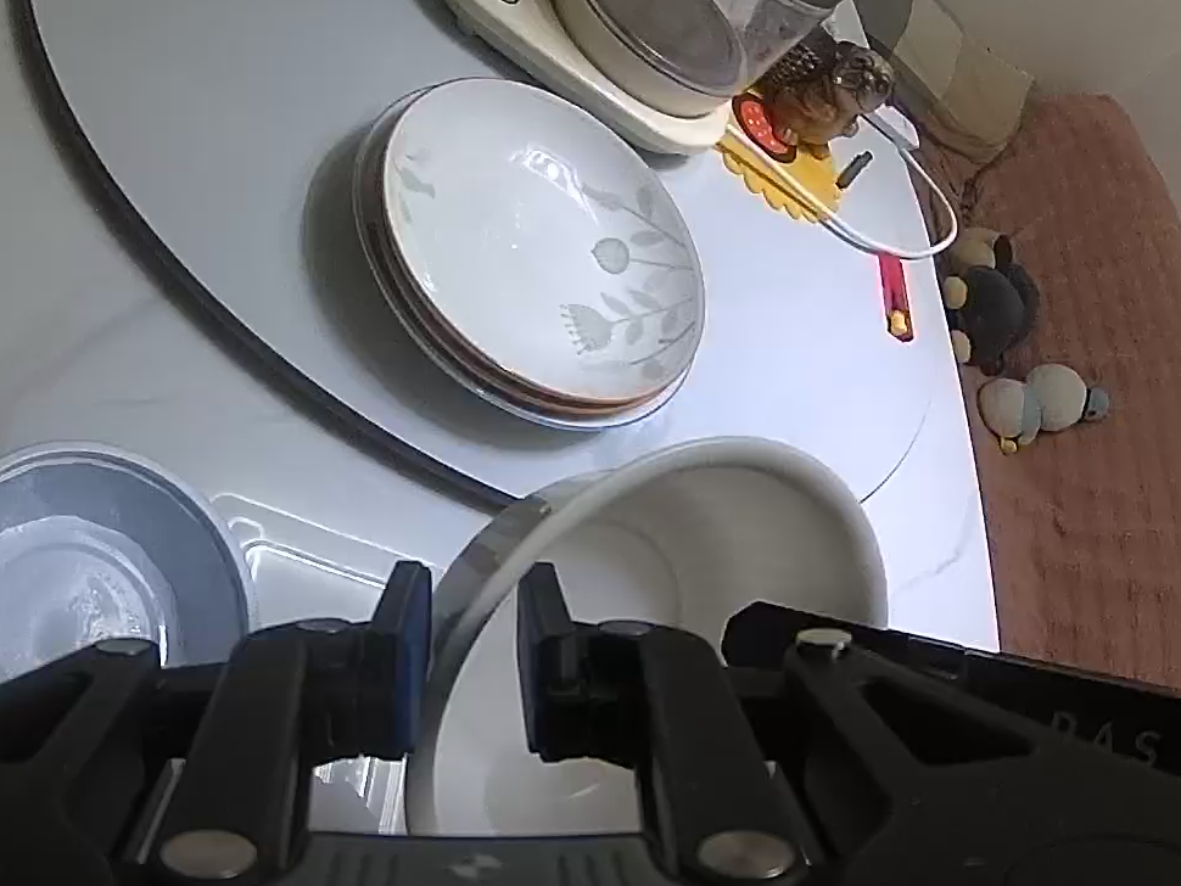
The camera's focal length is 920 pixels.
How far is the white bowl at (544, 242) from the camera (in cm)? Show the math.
Real span: about 18.5 cm
Edges: (408, 105), (678, 376)
Span in pixels = sqrt((678 - 408)^2 + (376 - 105)^2) = 383 px
Distance = focal length * real span / span in pixels = 920 * 18.5 / 383 = 44.4 cm
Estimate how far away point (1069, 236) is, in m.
1.672
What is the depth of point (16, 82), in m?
0.406
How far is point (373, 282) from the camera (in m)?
0.436
